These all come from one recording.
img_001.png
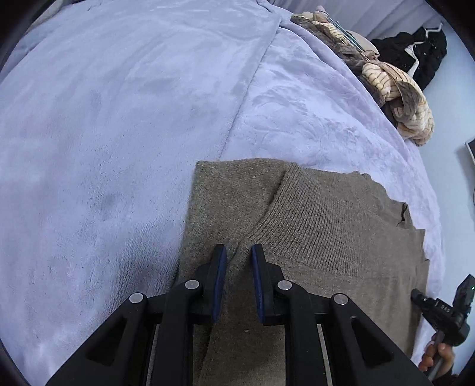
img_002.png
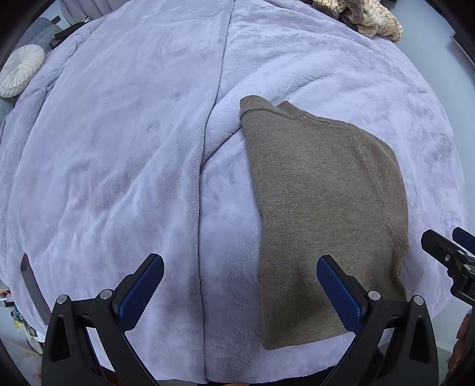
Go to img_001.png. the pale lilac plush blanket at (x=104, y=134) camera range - 11.8 centimetres
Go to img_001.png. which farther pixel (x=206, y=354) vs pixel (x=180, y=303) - Pixel (x=206, y=354)
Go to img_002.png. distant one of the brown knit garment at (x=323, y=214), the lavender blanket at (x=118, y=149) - The lavender blanket
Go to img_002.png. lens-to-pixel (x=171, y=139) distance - 21.7 centimetres
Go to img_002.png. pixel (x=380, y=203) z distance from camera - 17.7 centimetres
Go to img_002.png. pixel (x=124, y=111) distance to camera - 22.8 centimetres
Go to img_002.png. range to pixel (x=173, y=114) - 22.8 centimetres
